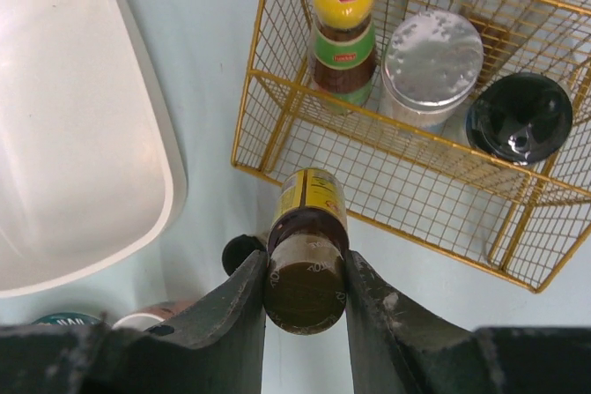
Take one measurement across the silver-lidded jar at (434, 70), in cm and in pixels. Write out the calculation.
Real span ≈ 5.6 cm
Edges: (384, 52), (474, 84)
Apparent span = √((474 - 384)² + (84 - 52)²) = 96 px
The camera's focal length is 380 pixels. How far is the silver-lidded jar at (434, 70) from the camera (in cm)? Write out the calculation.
Distance = focal length · real span / apparent span = 380 · 5.6 / 96 = 22.2 cm
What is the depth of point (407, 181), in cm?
40.2
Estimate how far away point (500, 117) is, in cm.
24.9
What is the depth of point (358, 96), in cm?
30.1
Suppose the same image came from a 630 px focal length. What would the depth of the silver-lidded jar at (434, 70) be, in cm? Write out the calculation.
Distance = focal length · real span / apparent span = 630 · 5.6 / 96 = 36.8 cm
